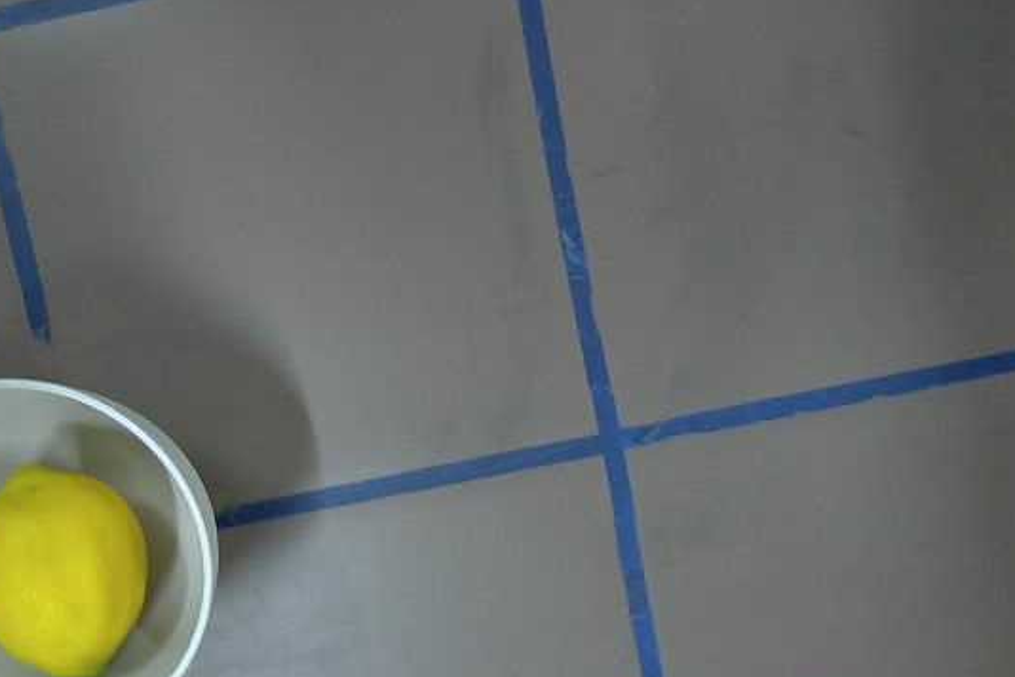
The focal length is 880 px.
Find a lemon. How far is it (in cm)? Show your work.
Position in the image: (59, 571)
Edge pixels: (13, 657), (104, 484)
Span in the image = √((104 - 13)² + (657 - 484)²) = 195 px
Actual span ≈ 8.0 cm
Depth = focal length · actual span / span in the image = 880 · 8.0 / 195 = 36.1 cm
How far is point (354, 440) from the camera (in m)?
0.408
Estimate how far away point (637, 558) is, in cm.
41.4
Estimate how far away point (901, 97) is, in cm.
38.8
